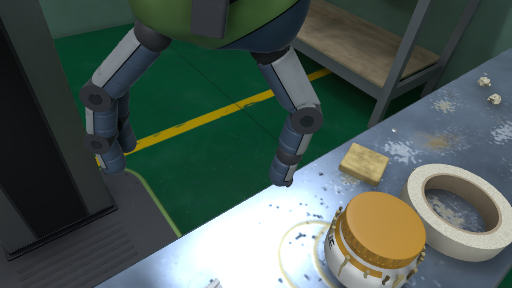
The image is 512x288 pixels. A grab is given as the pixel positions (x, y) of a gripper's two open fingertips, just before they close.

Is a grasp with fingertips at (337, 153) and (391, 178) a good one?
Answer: Yes

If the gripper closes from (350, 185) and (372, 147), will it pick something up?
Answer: Yes

